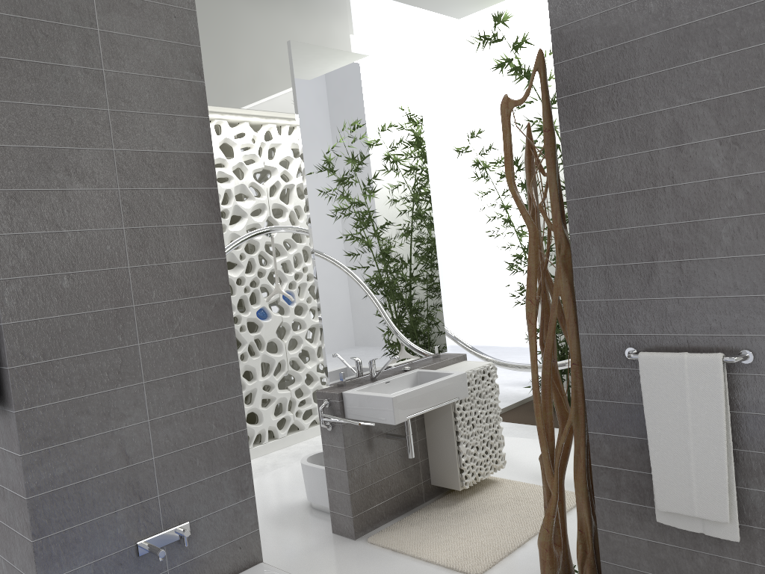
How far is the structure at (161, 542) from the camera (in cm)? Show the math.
Endpoints: (138, 555), (190, 534)
Physical size ~ 19.1 cm
Size in the image = sqrt((190 - 138)**2 + (555 - 534)**2) = 56 px
Focal length ~ 660 px
Distance from the camera = focal length * physical size / size in the image = 660 * 19.1 / 56 = 225.1 cm
